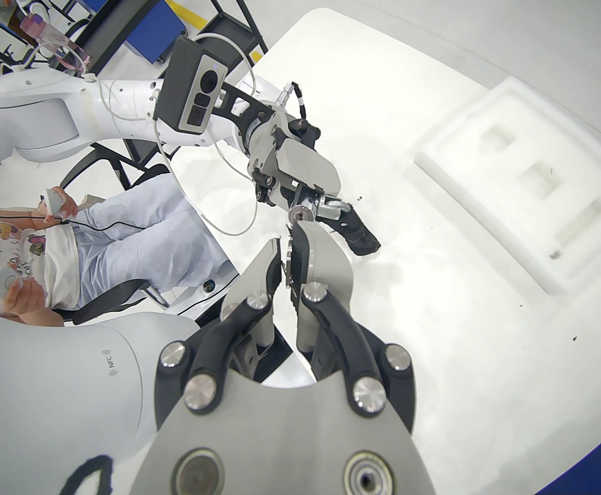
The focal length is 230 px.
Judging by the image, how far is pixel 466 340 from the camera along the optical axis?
1.095ft

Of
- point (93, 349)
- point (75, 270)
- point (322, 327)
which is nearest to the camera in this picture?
point (322, 327)

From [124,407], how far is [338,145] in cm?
56.4

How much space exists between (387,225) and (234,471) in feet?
1.361

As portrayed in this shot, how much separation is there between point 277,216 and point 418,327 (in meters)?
0.339

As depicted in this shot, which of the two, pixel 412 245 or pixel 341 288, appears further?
pixel 412 245

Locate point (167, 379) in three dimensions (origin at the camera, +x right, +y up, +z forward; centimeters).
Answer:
(-3.8, -4.3, 6.7)

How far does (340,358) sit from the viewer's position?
67mm

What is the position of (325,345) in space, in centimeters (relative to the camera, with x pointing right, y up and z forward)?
(1.2, -3.9, 8.1)

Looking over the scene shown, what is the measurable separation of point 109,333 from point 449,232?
0.575 meters

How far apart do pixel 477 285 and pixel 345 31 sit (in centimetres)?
62.4

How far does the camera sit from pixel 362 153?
1.460ft

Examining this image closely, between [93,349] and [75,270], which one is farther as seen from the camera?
[75,270]

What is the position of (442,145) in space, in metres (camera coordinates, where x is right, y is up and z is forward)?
(0.255, 0.158, 0.359)

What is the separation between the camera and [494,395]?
0.306 m

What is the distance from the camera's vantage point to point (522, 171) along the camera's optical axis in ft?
1.039

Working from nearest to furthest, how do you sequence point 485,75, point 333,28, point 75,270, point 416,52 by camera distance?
point 416,52 < point 333,28 < point 75,270 < point 485,75

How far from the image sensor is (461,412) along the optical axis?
0.318 metres

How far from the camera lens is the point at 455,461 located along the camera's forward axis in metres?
0.306

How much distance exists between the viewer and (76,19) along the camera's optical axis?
2144 millimetres

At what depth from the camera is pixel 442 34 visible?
1030 mm

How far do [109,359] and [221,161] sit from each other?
46.3cm

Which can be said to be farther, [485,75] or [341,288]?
[485,75]
